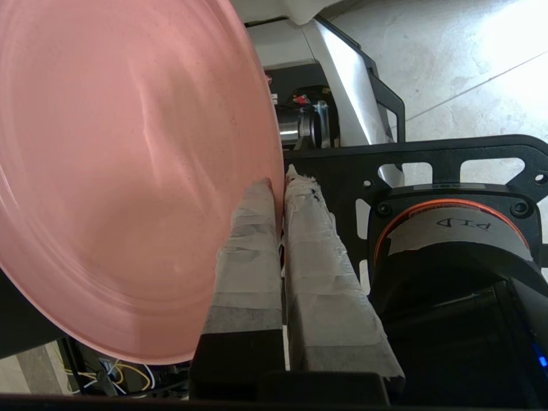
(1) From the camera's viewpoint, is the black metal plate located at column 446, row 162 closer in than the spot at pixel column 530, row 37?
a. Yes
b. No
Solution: a.
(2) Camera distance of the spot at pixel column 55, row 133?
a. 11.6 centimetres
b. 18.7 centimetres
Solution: b.
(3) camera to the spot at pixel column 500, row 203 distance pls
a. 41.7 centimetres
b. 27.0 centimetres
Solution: b.
